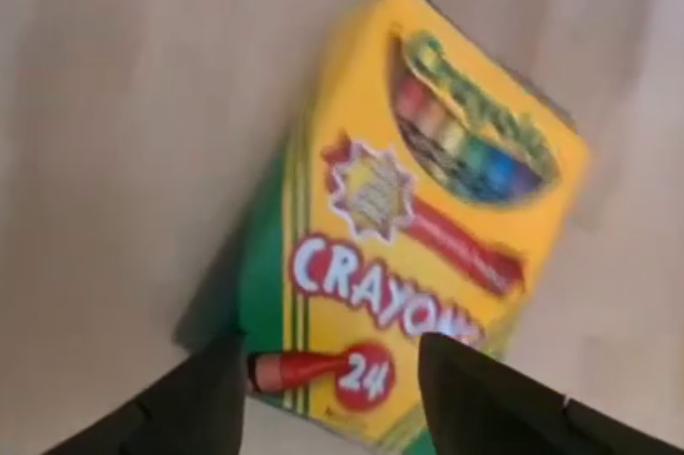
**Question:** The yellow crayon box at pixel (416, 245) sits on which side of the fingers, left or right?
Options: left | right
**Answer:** right

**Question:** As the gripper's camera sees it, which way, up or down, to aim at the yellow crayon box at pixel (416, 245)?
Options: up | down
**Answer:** up

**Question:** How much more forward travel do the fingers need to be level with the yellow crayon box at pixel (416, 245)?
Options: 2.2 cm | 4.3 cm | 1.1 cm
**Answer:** 2.2 cm

